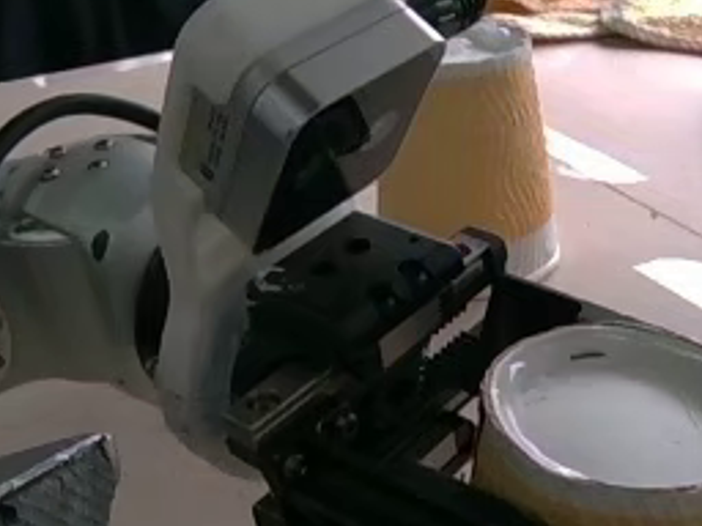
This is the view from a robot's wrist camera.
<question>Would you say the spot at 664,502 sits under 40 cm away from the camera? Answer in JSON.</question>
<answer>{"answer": true}</answer>
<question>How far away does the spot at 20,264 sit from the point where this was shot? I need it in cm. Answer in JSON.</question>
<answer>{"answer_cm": 25.6}</answer>
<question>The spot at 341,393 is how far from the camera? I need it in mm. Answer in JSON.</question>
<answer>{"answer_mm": 204}</answer>
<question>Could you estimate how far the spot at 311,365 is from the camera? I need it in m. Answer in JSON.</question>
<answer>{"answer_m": 0.207}</answer>
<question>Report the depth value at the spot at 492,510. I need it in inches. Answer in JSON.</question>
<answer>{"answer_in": 6.9}</answer>
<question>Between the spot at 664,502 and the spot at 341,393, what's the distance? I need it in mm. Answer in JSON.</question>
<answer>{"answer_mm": 64}</answer>
